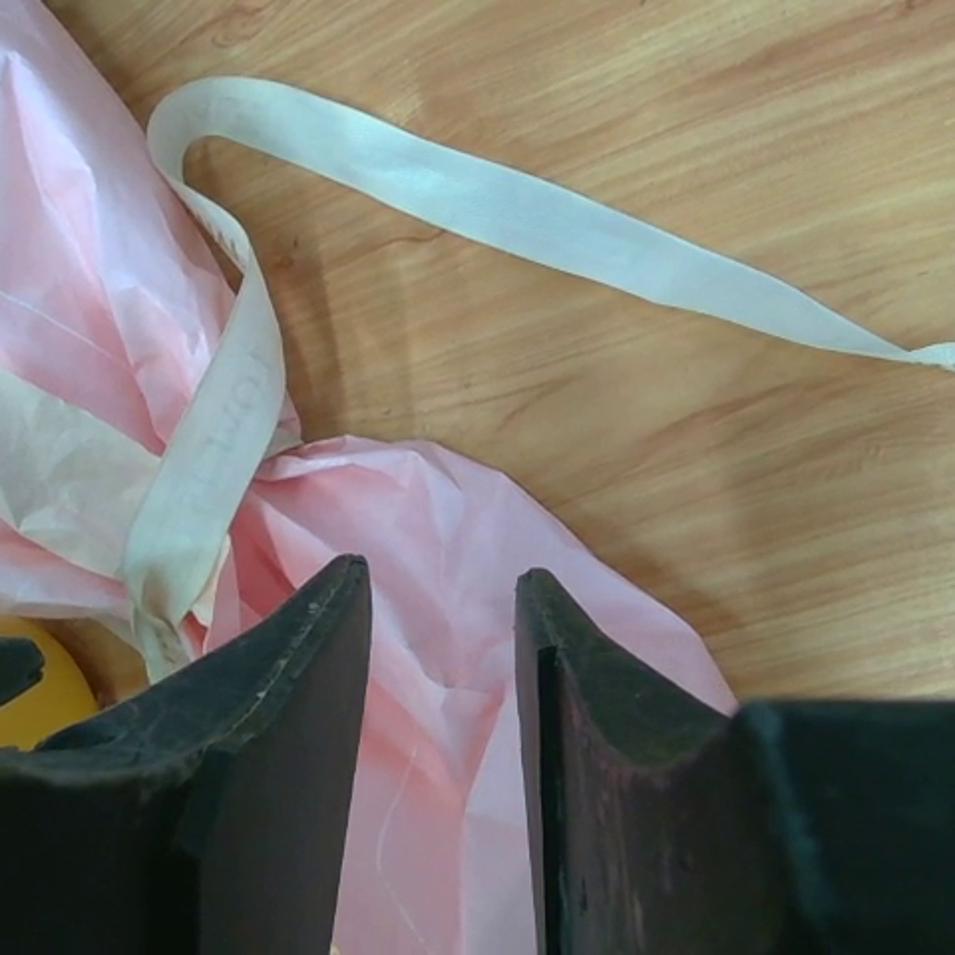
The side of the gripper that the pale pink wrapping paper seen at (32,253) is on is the left.
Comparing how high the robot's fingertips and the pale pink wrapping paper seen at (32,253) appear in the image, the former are lower.
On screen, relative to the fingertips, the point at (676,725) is lower.
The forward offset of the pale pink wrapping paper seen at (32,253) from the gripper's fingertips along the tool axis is 143mm.
